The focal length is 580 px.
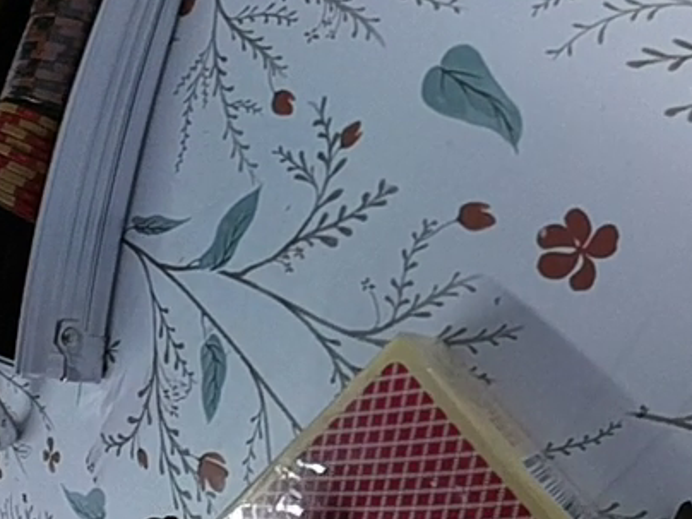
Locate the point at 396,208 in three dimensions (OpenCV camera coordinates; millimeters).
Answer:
(12, -12, 136)

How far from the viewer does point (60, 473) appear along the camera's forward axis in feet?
0.623

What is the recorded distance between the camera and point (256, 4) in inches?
7.13

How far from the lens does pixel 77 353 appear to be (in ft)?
0.570

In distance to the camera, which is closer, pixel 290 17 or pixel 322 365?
pixel 322 365

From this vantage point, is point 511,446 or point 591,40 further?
point 591,40

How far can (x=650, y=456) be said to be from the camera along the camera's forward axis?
0.096 m

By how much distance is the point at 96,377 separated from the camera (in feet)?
0.594

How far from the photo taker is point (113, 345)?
0.183 meters

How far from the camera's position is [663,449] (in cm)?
9.5

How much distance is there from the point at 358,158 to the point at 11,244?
146 millimetres

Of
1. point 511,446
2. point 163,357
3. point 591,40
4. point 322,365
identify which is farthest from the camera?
point 163,357

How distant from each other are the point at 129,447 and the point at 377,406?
10.4 centimetres

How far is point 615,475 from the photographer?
9.9 cm

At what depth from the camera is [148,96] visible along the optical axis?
0.194 metres

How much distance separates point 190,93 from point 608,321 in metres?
0.149

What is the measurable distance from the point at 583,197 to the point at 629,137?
0.054 ft

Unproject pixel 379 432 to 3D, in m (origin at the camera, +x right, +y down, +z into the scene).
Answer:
(0.006, 0.032, 0.105)

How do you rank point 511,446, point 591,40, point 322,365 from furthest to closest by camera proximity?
point 322,365, point 591,40, point 511,446

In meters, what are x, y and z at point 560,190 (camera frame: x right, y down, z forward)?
(0.045, -0.014, 0.116)

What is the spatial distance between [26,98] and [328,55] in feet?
0.341

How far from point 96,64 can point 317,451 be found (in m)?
0.140
